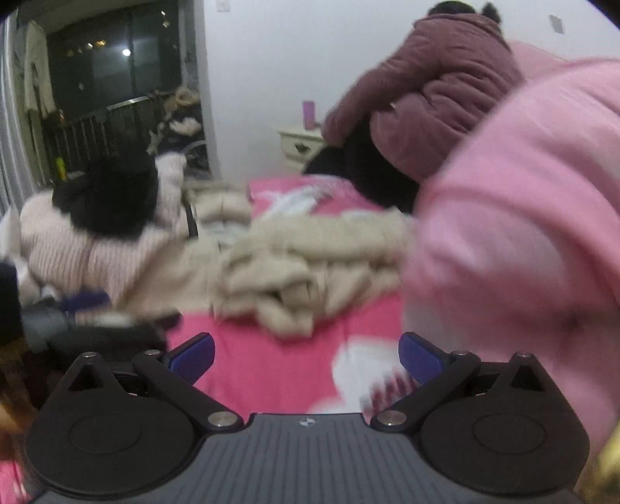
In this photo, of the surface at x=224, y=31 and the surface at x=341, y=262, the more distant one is the surface at x=224, y=31.
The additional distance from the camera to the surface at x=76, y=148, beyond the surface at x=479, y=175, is 202.0 cm.
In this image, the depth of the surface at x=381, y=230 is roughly 42.5 cm.
